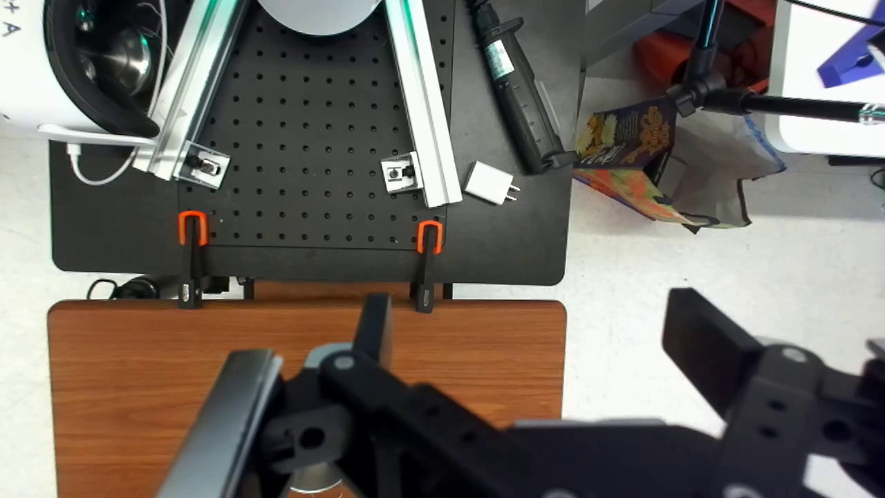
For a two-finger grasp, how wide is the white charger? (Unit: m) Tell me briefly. Approximately 0.052m.
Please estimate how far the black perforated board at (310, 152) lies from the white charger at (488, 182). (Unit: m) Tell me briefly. Somewhere around 0.207m.
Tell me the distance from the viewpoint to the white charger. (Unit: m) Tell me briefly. The white charger sits about 0.593m away.
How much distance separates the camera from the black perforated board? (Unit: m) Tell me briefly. The black perforated board sits about 0.579m away.
